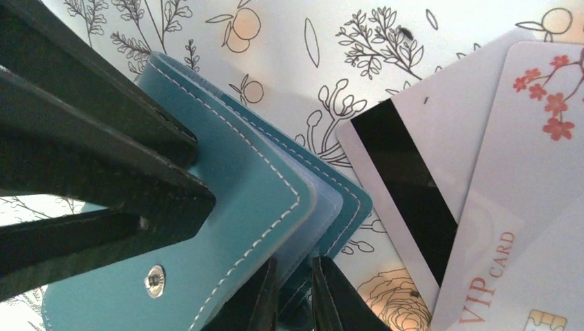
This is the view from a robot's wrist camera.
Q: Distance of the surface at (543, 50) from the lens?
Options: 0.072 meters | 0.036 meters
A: 0.072 meters
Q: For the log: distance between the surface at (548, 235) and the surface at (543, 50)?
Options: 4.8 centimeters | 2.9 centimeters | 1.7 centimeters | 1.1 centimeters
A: 4.8 centimeters
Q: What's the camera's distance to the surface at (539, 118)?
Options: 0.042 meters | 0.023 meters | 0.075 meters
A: 0.075 meters
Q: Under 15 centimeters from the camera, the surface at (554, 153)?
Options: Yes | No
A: Yes
